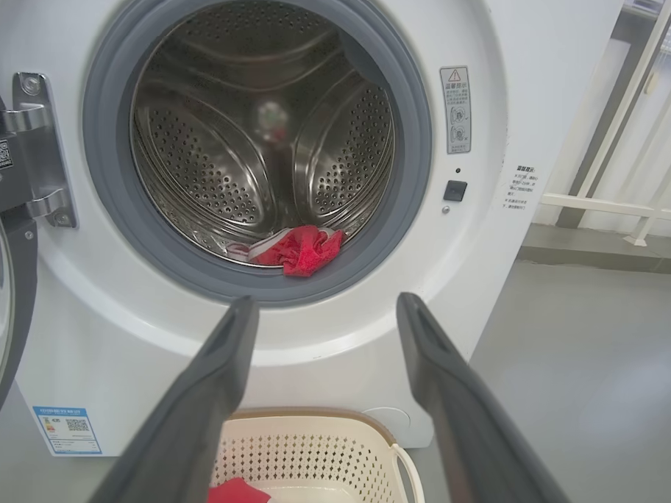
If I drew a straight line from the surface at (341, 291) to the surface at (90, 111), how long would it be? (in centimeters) 31.3 centimeters.
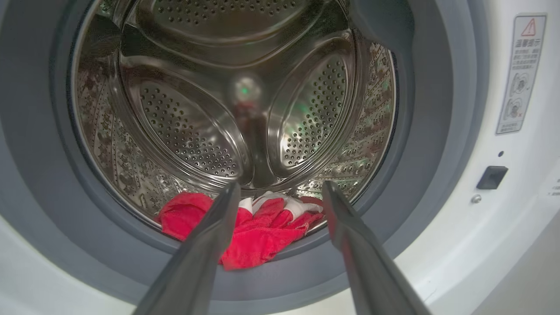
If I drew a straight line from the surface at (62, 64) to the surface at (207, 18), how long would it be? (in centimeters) 32.0 centimeters.
